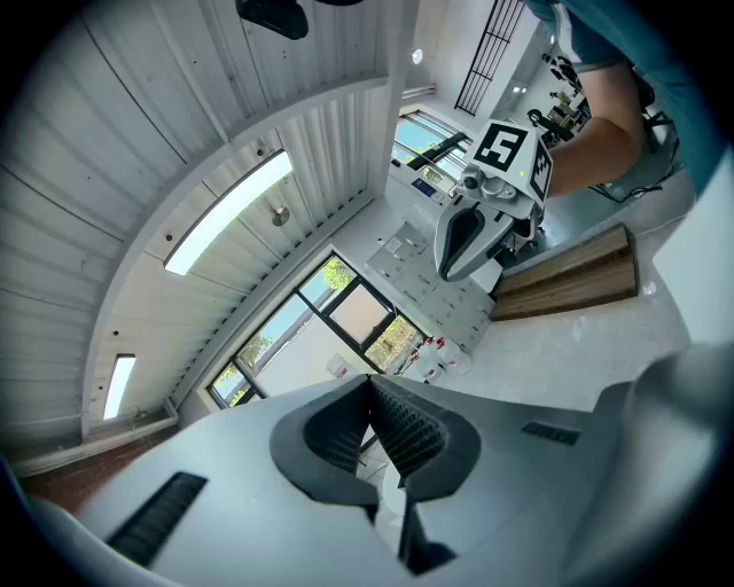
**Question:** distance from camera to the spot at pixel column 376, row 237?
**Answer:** 350 cm

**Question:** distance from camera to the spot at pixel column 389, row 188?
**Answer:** 381 cm

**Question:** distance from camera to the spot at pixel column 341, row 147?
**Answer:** 220 cm

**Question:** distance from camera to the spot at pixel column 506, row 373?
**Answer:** 162 cm

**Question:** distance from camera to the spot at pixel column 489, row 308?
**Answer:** 273 cm

